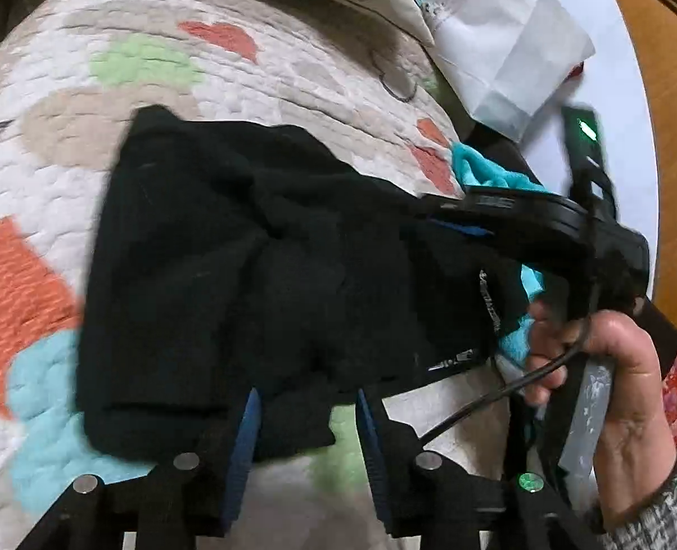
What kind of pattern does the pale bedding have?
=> It has a quilted texture with large rounded patches of color such as orange, green, beige and light blue.
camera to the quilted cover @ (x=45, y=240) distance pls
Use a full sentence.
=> The camera is separated from the quilted cover @ (x=45, y=240) by 12.3 centimeters.
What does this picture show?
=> A folded black piece of fabric lies on a colorful quilted cover, with dark gripper jaws at the bottom and a hand holding a black handheld device on the right.
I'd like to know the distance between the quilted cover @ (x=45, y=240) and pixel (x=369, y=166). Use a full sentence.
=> In the real scene, the quilted cover @ (x=45, y=240) and pixel (x=369, y=166) are separated by 30.6 centimeters, point to point.
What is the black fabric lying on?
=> A pale quilted cover
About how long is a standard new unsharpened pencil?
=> A standard new pencil is about 19 centimeters long.
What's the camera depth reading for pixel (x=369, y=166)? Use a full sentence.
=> The depth of pixel (x=369, y=166) is 35.6 centimeters.
